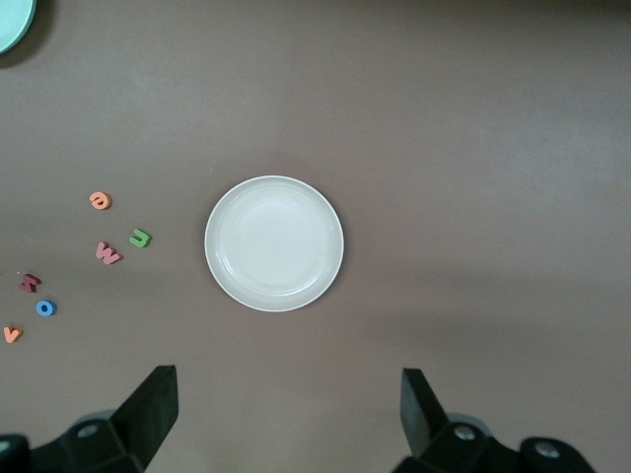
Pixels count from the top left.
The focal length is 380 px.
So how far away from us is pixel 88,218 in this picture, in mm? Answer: roughly 568 millimetres
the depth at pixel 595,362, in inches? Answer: roughly 23.4 inches
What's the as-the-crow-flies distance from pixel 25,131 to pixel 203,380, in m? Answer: roughly 0.458 metres
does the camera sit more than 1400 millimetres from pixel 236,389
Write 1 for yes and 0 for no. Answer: 0
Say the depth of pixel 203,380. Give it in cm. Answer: roughly 61.0 centimetres
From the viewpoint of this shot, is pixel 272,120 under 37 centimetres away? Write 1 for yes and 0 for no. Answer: 0
